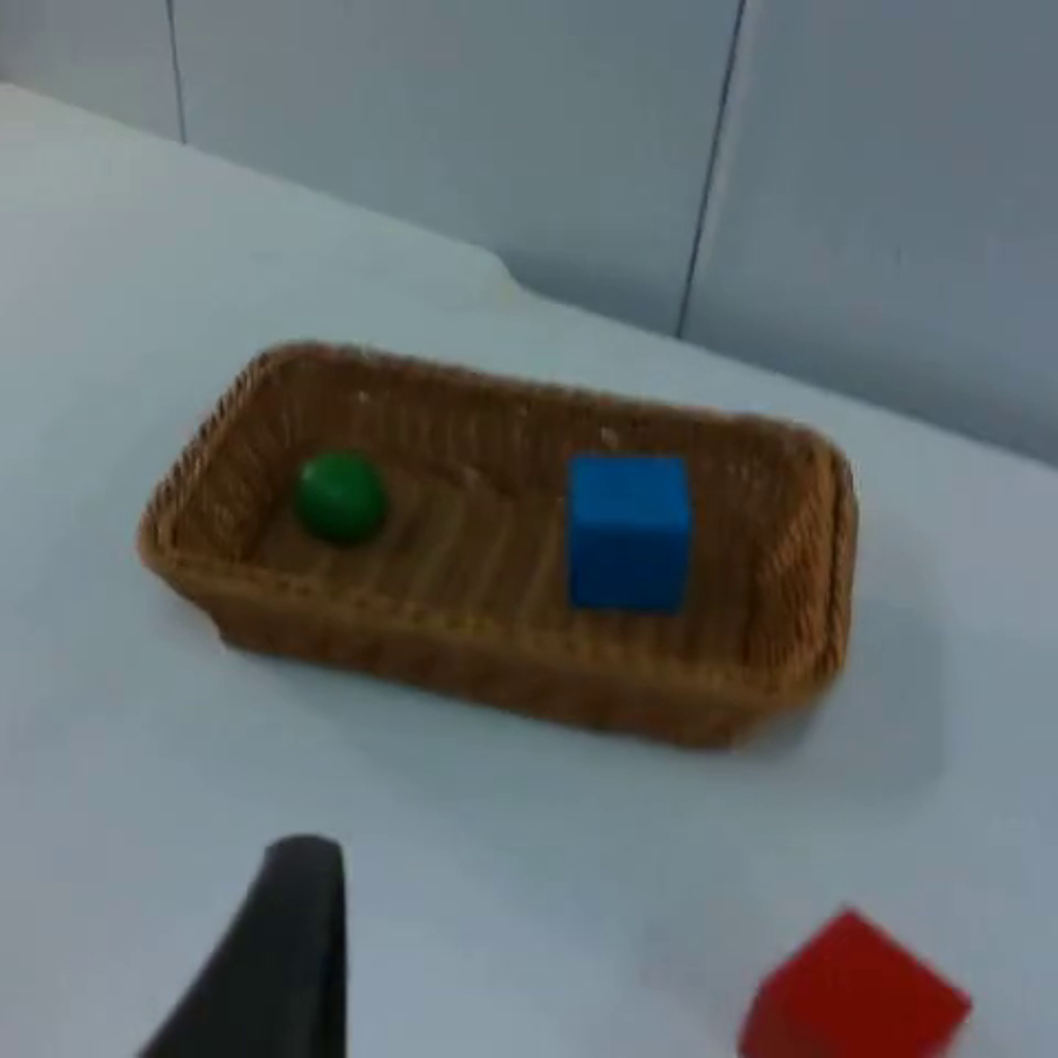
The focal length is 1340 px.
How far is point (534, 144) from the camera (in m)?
0.81
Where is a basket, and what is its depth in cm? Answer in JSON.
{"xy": [466, 649], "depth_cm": 53.4}
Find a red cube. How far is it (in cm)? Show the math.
Pixel: (851, 999)
Edges: (761, 983), (953, 983)
Span in the image = 953 - 761 = 192 px
True span ~ 6.1 cm
Depth = focal length * true span / span in the image = 1340 * 6.1 / 192 = 42.6 cm
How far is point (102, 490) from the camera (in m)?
0.70
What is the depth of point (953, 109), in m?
0.66
